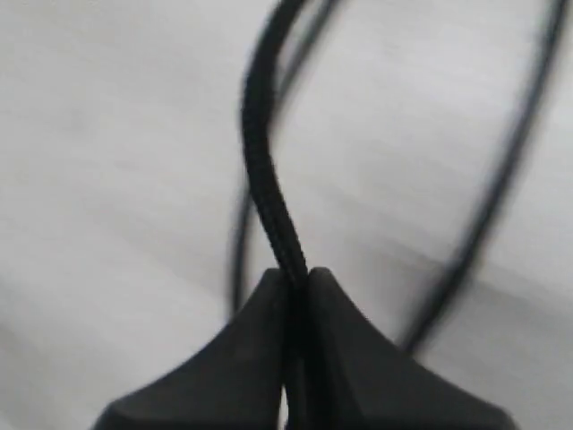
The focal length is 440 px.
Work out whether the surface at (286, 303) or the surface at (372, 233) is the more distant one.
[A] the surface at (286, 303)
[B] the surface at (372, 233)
B

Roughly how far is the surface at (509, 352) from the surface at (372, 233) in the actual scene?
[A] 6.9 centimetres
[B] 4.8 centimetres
A

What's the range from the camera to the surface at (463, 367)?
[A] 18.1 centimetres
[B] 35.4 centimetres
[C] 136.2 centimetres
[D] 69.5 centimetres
A

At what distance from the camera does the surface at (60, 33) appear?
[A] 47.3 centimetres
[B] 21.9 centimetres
B

